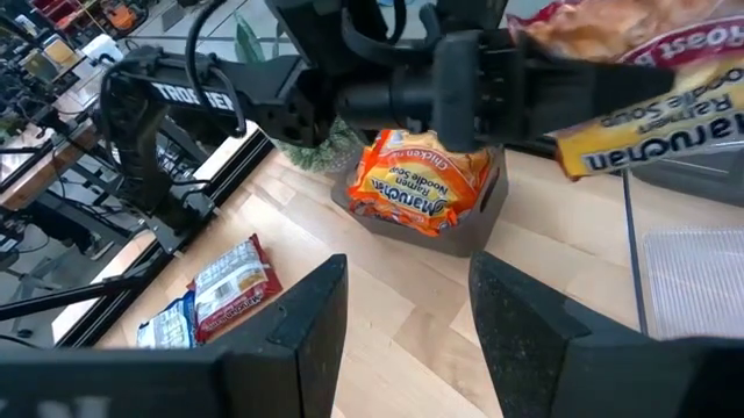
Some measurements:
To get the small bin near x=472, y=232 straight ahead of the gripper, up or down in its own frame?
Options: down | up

down

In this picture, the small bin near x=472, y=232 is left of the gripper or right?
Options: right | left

right

